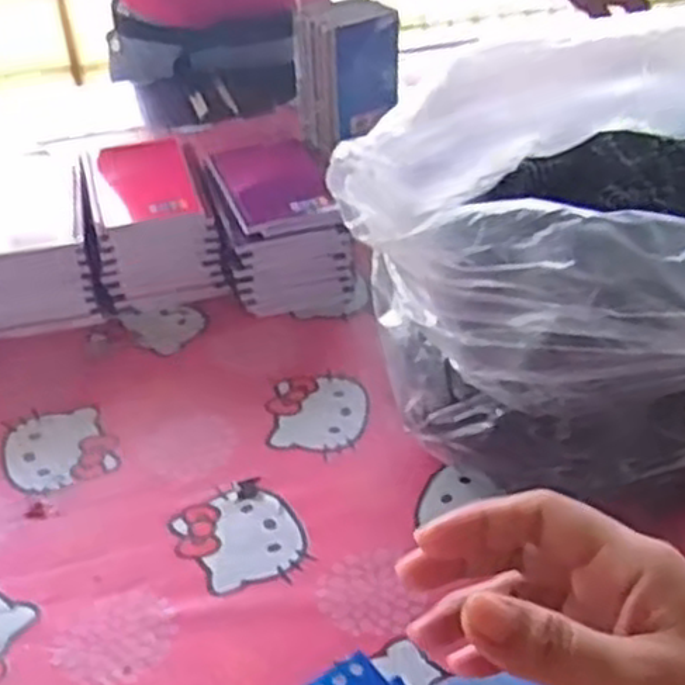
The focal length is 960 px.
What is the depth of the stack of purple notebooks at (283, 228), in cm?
79.8
